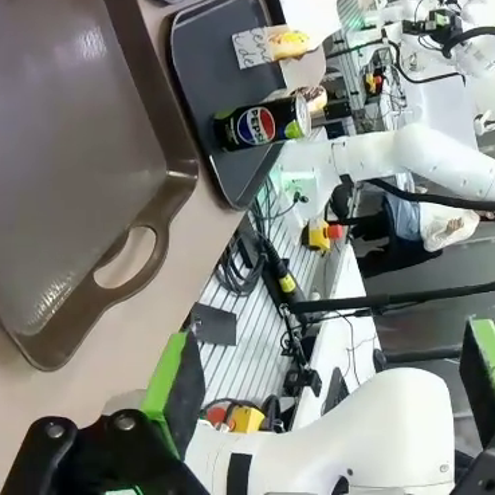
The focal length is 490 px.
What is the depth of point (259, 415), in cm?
73.8
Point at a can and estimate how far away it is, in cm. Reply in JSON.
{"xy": [279, 120], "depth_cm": 56.6}
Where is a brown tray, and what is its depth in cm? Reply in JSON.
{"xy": [20, 79], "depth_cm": 31.4}
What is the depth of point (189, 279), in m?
0.50
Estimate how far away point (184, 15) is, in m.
0.56
